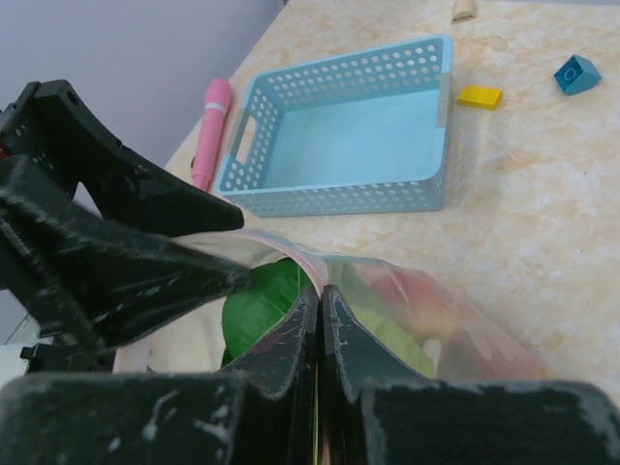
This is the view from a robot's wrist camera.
### How far apart are point 548,139 and point 2,81 in real space, point to point?
74.1 centimetres

### Give me the range from the camera to point 92,66.
69.4 centimetres

### Need depth of point 139,407 from the camera.
3.2 centimetres

### Does point 80,290 appear deeper in the image than point 413,109? Yes or no?
no

